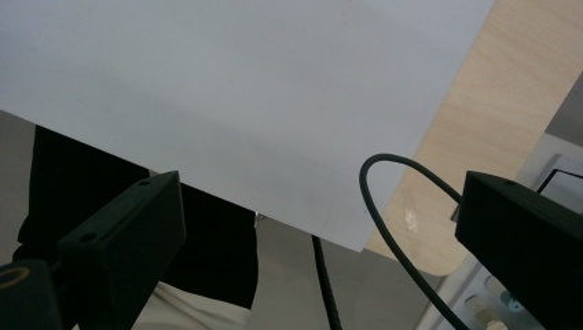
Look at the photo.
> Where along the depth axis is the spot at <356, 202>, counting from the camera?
Approx. 31.5 centimeters.
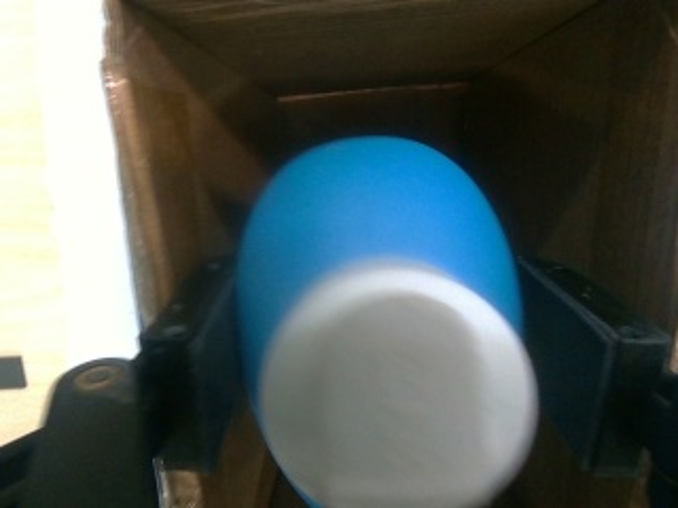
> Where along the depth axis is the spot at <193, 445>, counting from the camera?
Approx. 7.1 centimeters.
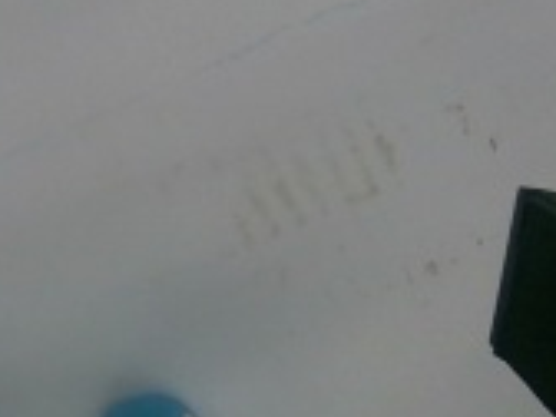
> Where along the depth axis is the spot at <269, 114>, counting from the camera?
Approx. 29.5 centimeters.
